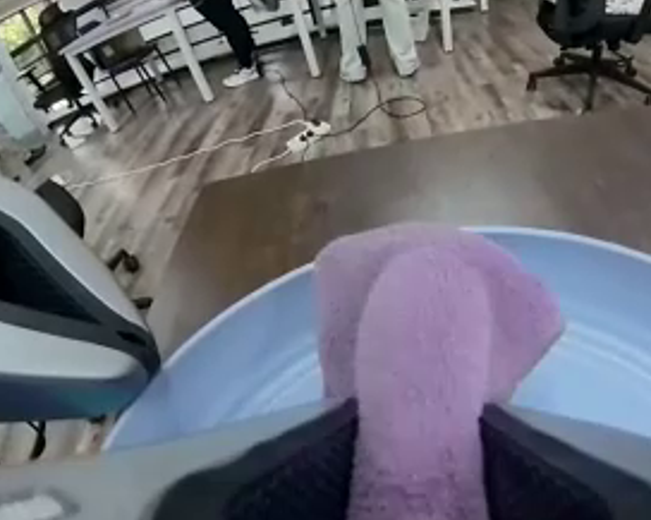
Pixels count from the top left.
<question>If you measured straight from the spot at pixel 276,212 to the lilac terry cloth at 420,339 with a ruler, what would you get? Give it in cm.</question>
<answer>Around 15.5 centimeters.</answer>
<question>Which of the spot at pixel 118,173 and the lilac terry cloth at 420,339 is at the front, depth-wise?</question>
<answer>The lilac terry cloth at 420,339.</answer>
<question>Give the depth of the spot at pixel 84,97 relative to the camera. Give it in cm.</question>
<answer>Around 320.2 centimeters.</answer>
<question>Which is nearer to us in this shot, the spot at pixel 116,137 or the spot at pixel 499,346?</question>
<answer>The spot at pixel 499,346.</answer>
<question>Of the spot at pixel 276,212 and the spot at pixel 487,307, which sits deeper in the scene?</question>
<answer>The spot at pixel 276,212.</answer>
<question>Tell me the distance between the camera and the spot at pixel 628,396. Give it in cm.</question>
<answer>Around 9.4 centimeters.</answer>
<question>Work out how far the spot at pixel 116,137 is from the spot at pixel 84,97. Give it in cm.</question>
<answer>Around 94.9 centimeters.</answer>
